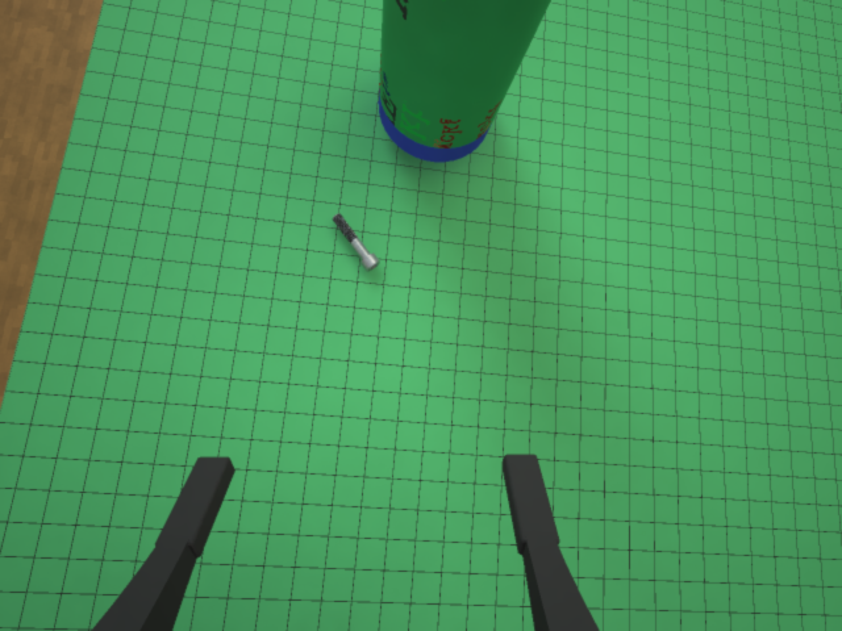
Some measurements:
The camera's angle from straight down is 12°.
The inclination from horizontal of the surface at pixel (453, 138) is 90°.
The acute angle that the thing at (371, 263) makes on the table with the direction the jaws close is 54°.
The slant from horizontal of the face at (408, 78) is 90°.
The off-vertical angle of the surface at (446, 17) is 0°.
